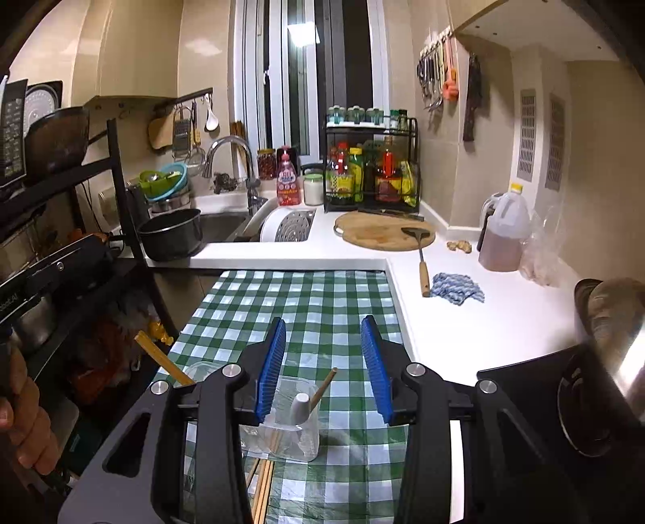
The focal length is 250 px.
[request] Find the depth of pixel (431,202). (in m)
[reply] 0.856 m
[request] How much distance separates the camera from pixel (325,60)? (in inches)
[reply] 35.8 in
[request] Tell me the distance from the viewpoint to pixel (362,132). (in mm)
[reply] 906 mm
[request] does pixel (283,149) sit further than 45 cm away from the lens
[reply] yes
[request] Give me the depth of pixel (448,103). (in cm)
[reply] 58.8 cm
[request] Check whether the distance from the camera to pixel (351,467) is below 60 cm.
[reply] yes
